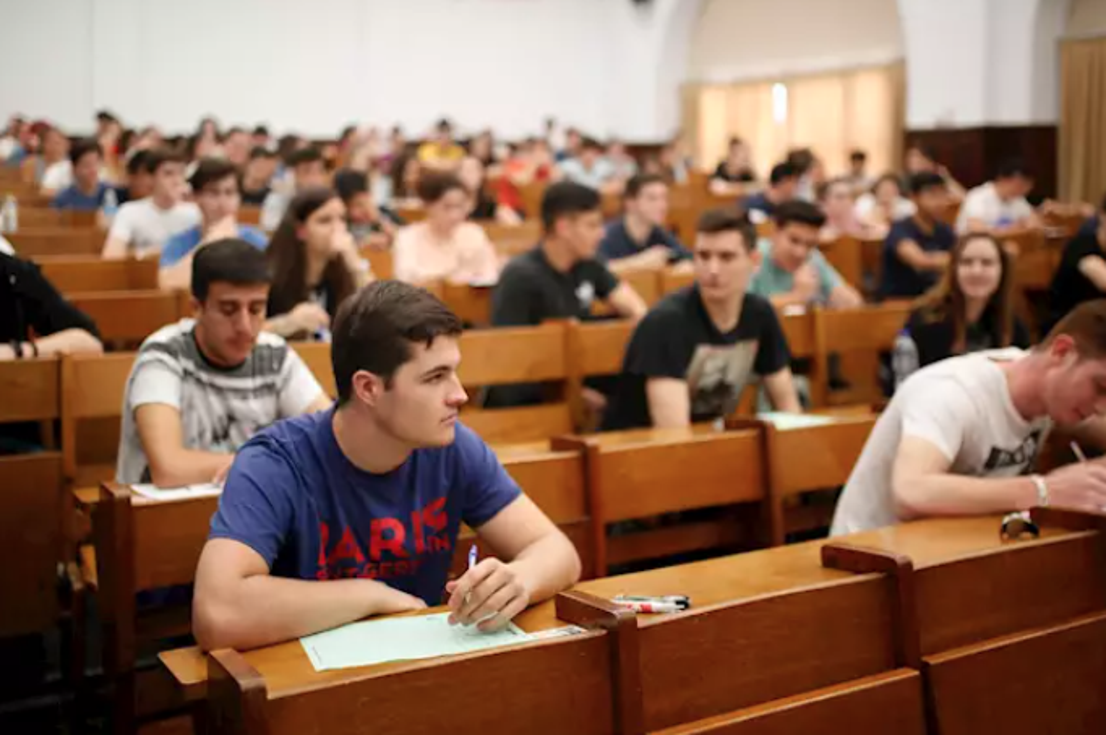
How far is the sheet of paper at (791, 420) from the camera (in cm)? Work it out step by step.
Edges: (758, 417), (832, 417)
Actual size ~ 18.7 cm
Size in the image = 832 - 758 = 74 px
Focal length ~ 1340 px
Depth = focal length * actual size / size in the image = 1340 * 18.7 / 74 = 338.6 cm
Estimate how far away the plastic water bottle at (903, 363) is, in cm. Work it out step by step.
Edges: (905, 329), (896, 390)
Actual size ~ 20.1 cm
Size in the image = sqrt((905 - 896)**2 + (390 - 329)**2) = 62 px
Depth = focal length * actual size / size in the image = 1340 * 20.1 / 62 = 434.4 cm
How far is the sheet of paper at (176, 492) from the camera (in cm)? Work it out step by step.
Edges: (132, 491), (221, 491)
Actual size ~ 17.1 cm
Size in the image = 221 - 132 = 89 px
Depth = focal length * actual size / size in the image = 1340 * 17.1 / 89 = 257.5 cm
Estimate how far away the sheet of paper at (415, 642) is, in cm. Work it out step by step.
Edges: (304, 651), (514, 625)
Actual size ~ 27.7 cm
Size in the image = sqrt((514 - 304)**2 + (651 - 625)**2) = 212 px
Depth = focal length * actual size / size in the image = 1340 * 27.7 / 212 = 175.1 cm
